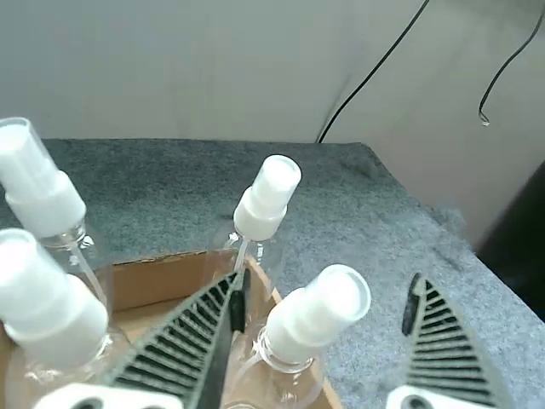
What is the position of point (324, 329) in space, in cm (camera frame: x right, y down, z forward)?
(1.3, 3.9, 12.1)

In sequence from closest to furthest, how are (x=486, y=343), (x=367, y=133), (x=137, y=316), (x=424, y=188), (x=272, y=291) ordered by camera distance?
1. (x=272, y=291)
2. (x=137, y=316)
3. (x=486, y=343)
4. (x=367, y=133)
5. (x=424, y=188)

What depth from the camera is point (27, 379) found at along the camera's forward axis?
123mm

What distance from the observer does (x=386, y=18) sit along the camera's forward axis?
17.54 inches

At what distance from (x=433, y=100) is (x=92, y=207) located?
0.488 meters

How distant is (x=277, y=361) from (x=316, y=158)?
372 millimetres

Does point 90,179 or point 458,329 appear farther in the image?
point 90,179

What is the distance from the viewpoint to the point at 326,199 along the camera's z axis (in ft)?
1.402

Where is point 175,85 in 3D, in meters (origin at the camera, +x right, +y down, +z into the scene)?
(-0.109, -0.122, 0.394)

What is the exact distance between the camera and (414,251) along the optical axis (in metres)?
0.399

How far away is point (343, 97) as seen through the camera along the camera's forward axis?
50.0 centimetres

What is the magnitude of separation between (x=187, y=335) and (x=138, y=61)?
1.106 feet

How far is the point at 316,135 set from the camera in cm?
52.4

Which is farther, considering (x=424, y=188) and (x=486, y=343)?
(x=424, y=188)

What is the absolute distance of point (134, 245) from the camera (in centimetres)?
30.0

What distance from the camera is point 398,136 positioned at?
0.600m

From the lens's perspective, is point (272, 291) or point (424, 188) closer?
point (272, 291)

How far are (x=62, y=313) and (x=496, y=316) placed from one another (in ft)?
1.204

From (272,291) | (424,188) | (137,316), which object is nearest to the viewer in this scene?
(272,291)

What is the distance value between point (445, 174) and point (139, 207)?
0.598m

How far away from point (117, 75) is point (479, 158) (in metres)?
0.666

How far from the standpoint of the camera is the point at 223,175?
40.5 centimetres

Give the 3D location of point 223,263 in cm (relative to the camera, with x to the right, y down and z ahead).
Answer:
(-3.2, 3.2, 20.6)
